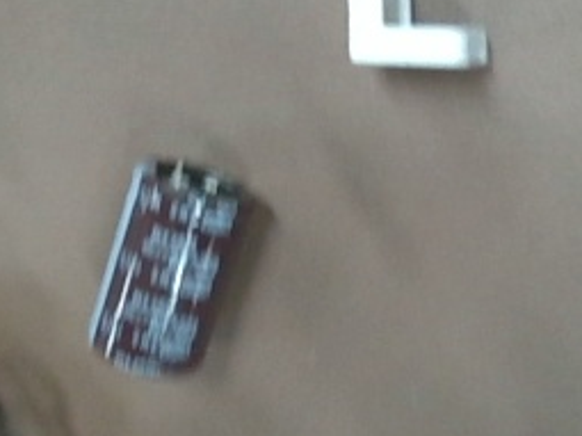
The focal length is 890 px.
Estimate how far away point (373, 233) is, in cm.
21.9
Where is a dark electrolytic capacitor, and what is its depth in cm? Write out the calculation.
Location: (170, 265)
Endpoints: (138, 370), (198, 166)
Span in the image = √((198 - 138)² + (370 - 166)²) = 213 px
Physical span ≈ 5.1 cm
Distance from the camera = focal length × physical span / span in the image = 890 × 5.1 / 213 = 21.3 cm
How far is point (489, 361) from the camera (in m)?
0.21
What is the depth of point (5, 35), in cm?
23.9
